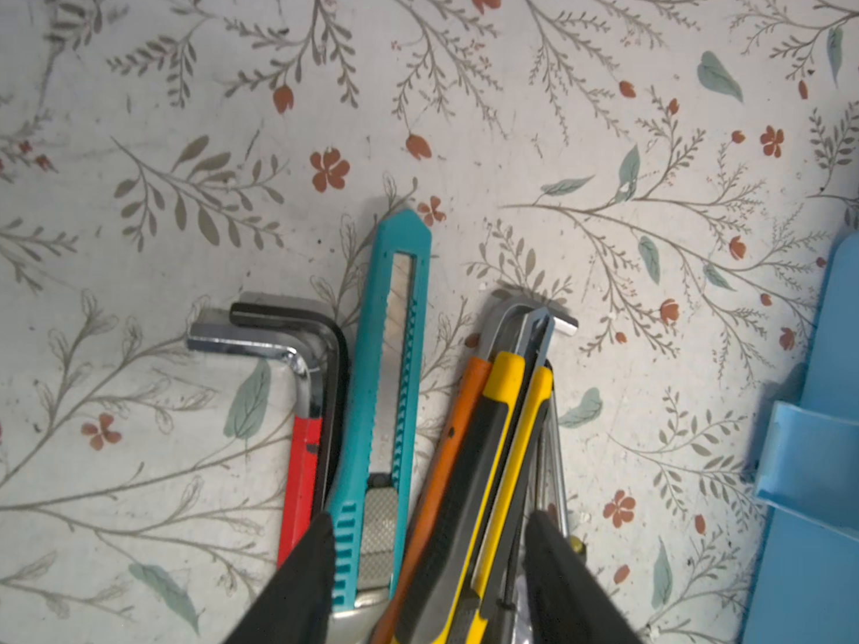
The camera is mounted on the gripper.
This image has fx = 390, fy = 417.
Q: Is the yellow-and-black utility knife at (479, 463)'s pixel column index in the image lower than the red-sleeved hex key at (304, 444)'s?
A: No
Q: Measuring how far the yellow-and-black utility knife at (479, 463) is from the red-sleeved hex key at (304, 444), with the tape's end hooked on the red-sleeved hex key at (304, 444), which way does the tape run across the photo: left or right?
A: Right
